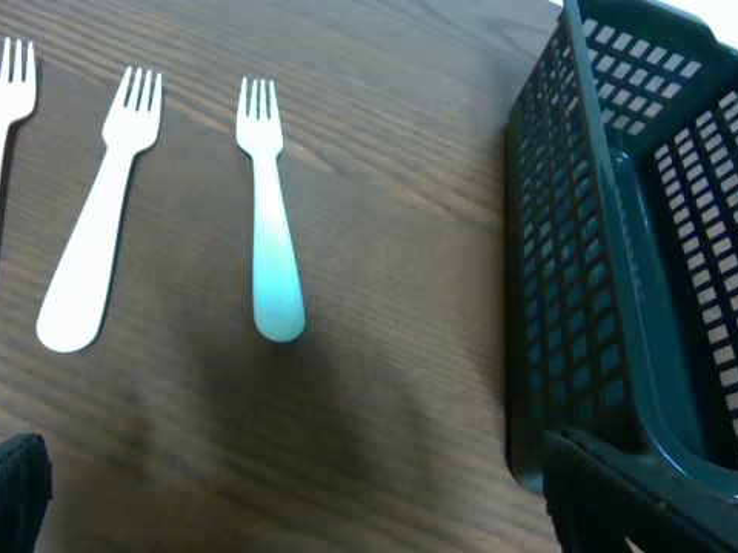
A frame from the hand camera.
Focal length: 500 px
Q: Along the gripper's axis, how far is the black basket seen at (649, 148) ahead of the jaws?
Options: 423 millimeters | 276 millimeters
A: 276 millimeters
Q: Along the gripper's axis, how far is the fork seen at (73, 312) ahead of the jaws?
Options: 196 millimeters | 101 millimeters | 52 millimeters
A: 101 millimeters
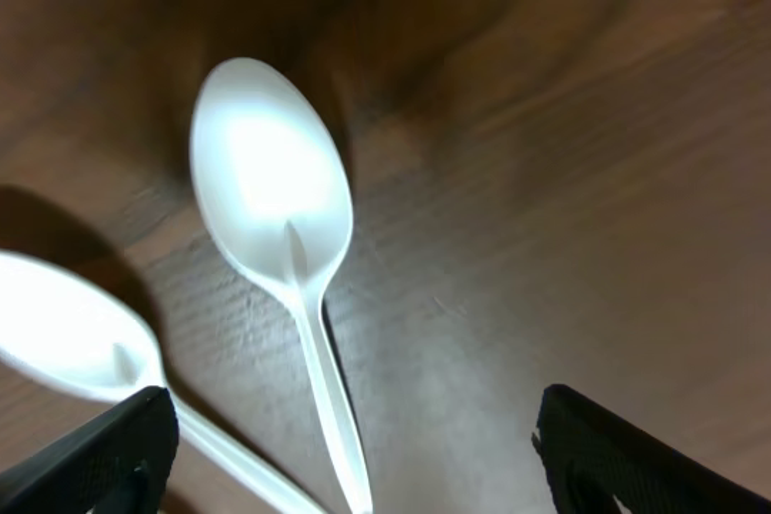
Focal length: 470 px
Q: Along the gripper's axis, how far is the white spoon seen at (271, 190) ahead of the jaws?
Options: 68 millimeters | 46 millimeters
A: 46 millimeters
